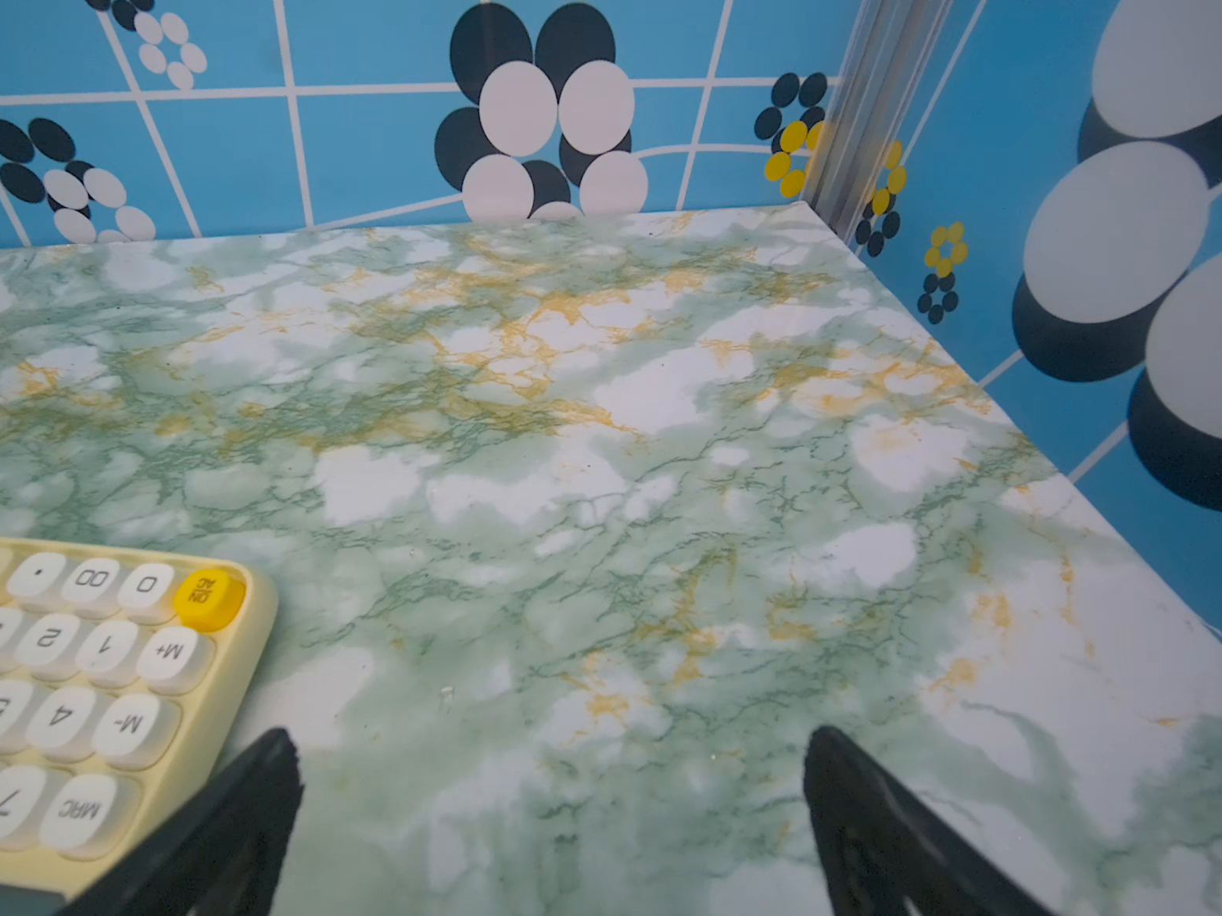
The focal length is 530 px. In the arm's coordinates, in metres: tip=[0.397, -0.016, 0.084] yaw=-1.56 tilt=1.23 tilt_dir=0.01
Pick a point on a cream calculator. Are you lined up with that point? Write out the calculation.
Cream calculator: at (5, 720)
Where the gripper would land if it went straight down: (527, 837)
Offset right in the image ~ -0.141 m
Offset up in the image ~ 0.021 m
Image right, in the arm's axes = (cos(yaw), sin(yaw)) = (cos(-1.56), sin(-1.56)) = (0.011, -1.000)
Image up, in the arm's axes = (-sin(yaw), cos(yaw)) = (1.000, 0.011)
Move = offset right * image right + offset up * image up = -0.141 * (0.011, -1.000) + 0.021 * (1.000, 0.011) = (0.019, 0.141) m
Goal = tip + move = (0.397, -0.016) + (0.019, 0.141) = (0.416, 0.125) m
Length of the move = sqrt(0.019**2 + 0.141**2) = 0.142 m
Lined up (within 0.02 m)? 0.142 >= 0.02, so no
